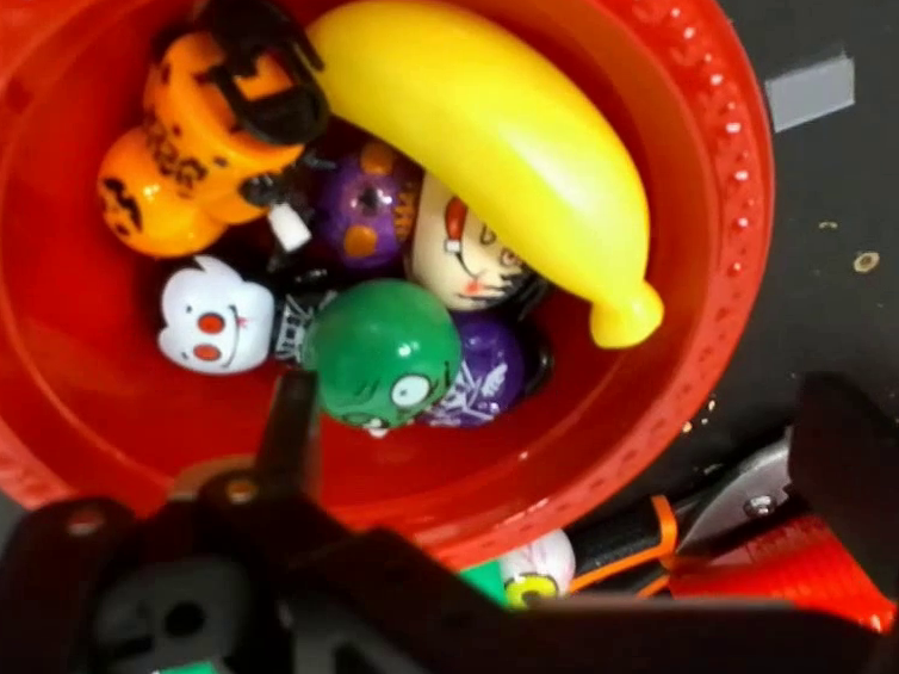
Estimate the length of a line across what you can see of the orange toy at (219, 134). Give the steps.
Physical span ≈ 2.9 cm
Endpoints: (145, 93), (284, 171)
Span in pixels = √((284 − 145)² + (171 − 93)²) = 159 px
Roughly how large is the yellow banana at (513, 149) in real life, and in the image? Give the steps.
Physical span ≈ 7.6 cm
Endpoints: (348, 3), (645, 266)
Span in pixels = √((645 − 348)² + (266 − 3)²) = 397 px
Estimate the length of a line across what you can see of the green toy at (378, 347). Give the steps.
Physical span ≈ 3.1 cm
Endpoints: (350, 290), (414, 418)
Span in pixels = √((414 − 350)² + (418 − 290)²) = 143 px
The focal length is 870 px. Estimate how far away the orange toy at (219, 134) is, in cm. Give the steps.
Distance = focal length × physical span ÷ span in pixels = 870 × 2.9 ÷ 159 = 15.9 cm
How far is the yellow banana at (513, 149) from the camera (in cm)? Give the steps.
Distance = focal length × physical span ÷ span in pixels = 870 × 7.6 ÷ 397 = 16.7 cm
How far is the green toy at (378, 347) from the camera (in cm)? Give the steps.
Distance = focal length × physical span ÷ span in pixels = 870 × 3.1 ÷ 143 = 18.9 cm
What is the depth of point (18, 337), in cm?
18.4
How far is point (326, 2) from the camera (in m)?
0.16
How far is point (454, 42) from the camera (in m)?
0.15
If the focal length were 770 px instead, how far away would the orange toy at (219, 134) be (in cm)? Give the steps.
Distance = focal length × physical span ÷ span in pixels = 770 × 2.9 ÷ 159 = 14.0 cm
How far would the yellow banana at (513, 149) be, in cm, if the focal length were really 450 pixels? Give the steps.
Distance = focal length × physical span ÷ span in pixels = 450 × 7.6 ÷ 397 = 8.6 cm
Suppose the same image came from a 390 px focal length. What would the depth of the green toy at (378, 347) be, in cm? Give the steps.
Distance = focal length × physical span ÷ span in pixels = 390 × 3.1 ÷ 143 = 8.5 cm
